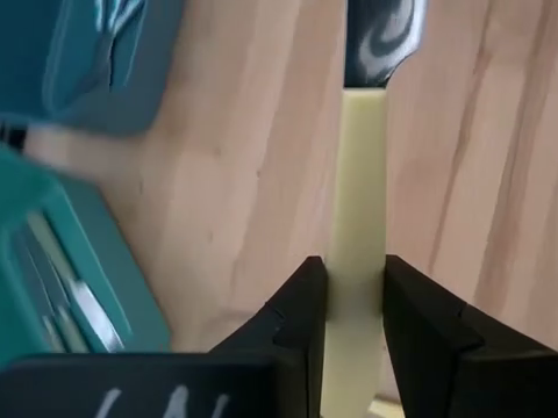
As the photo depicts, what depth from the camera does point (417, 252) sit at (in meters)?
0.353

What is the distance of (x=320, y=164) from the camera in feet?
1.259

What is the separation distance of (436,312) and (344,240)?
32mm

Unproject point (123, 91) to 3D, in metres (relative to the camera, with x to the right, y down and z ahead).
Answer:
(-0.140, -0.108, 0.358)

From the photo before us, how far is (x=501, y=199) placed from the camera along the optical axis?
13.19 inches

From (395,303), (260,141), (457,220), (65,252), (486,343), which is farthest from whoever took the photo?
(65,252)

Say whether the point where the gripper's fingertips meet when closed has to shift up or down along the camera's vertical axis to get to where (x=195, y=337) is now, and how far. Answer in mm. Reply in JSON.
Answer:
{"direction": "down", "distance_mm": 117}

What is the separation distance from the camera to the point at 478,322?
0.208 ft

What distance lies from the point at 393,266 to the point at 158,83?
38.4cm

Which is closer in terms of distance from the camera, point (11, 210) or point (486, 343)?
point (486, 343)

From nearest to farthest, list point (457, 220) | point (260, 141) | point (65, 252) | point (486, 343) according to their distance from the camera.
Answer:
point (486, 343), point (457, 220), point (260, 141), point (65, 252)

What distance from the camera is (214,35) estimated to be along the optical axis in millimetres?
423

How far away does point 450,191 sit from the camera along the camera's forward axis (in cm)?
34.8

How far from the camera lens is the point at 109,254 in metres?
0.382

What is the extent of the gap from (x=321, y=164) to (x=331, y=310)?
29.9cm

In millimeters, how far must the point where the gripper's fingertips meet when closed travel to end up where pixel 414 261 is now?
272

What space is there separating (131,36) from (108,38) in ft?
0.094

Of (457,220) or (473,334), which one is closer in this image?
(473,334)

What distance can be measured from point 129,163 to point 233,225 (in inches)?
5.65

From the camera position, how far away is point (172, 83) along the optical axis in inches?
17.07

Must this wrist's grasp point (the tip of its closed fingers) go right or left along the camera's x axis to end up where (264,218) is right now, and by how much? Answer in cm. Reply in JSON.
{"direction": "left", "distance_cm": 3.5}

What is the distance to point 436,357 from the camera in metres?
0.061

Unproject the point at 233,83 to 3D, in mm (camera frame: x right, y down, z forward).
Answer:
(-48, -136, 414)

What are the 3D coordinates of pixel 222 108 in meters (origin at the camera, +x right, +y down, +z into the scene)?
(-0.060, -0.109, 0.416)

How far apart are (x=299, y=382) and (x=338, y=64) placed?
38.2 centimetres

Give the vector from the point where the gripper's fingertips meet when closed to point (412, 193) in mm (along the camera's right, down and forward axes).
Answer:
(110, -36, 250)

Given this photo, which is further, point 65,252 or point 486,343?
point 65,252
